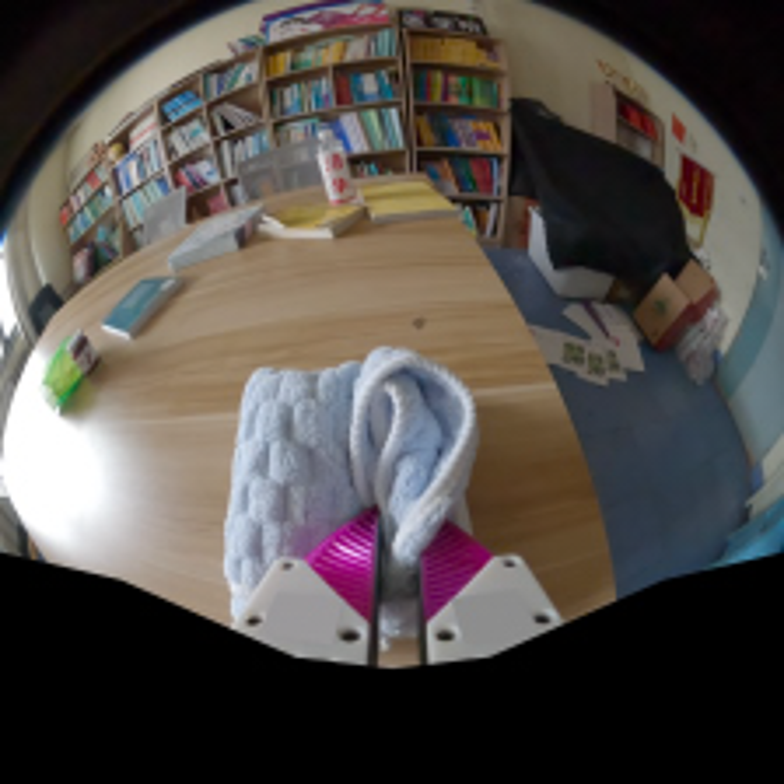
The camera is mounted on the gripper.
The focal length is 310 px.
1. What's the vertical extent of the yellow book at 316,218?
~3.6cm
